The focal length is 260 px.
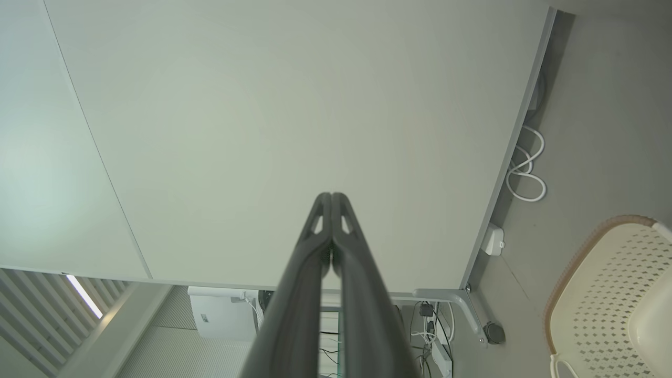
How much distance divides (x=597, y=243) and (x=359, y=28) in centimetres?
57.4

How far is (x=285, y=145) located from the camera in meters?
0.690

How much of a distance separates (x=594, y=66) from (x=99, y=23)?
1.080 metres

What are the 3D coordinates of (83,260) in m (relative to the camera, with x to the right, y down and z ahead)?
(-0.946, 0.279, 0.928)

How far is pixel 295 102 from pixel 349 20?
0.216m

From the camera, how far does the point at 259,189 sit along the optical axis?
75.7 centimetres

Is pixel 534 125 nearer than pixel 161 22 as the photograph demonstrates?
No

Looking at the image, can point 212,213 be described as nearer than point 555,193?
No

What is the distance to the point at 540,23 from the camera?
537mm

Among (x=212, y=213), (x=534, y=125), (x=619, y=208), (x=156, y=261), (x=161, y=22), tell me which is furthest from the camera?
(x=156, y=261)

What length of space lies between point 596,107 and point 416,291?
749mm

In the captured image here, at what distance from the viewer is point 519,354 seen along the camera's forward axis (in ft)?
2.310

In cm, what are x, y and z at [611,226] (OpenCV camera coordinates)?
(37.3, 5.4, 32.3)

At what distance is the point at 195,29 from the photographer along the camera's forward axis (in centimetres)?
55.9

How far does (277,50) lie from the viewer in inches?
22.80

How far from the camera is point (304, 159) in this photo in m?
0.708

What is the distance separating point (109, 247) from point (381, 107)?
3.408 feet

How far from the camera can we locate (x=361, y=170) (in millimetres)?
717

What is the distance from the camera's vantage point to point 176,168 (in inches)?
28.59

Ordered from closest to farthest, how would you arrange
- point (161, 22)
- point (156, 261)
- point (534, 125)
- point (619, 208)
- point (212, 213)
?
point (619, 208) < point (161, 22) < point (534, 125) < point (212, 213) < point (156, 261)

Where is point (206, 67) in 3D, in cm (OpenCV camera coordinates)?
(-30.2, -28.2, 59.8)

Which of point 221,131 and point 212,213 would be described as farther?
point 212,213

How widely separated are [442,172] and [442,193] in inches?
2.71
